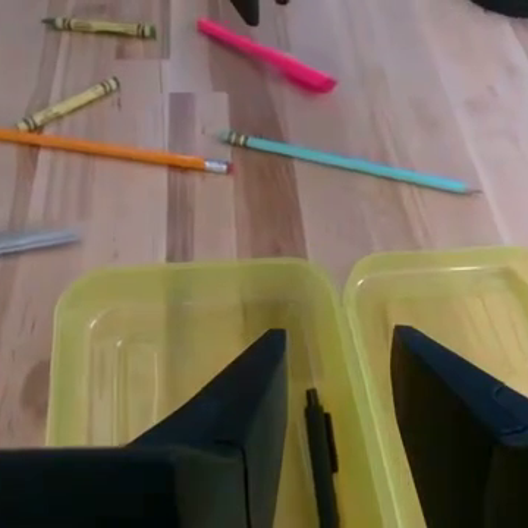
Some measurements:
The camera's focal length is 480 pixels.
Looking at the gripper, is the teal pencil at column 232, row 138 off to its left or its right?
left
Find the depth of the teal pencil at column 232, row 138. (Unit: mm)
338 millimeters
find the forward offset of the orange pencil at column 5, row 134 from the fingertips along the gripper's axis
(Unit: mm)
239 millimeters
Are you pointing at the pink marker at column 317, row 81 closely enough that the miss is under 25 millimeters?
no
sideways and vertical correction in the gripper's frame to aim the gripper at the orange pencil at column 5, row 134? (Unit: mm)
209 millimeters to the left / 25 millimeters up
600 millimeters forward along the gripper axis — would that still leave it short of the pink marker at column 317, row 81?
no
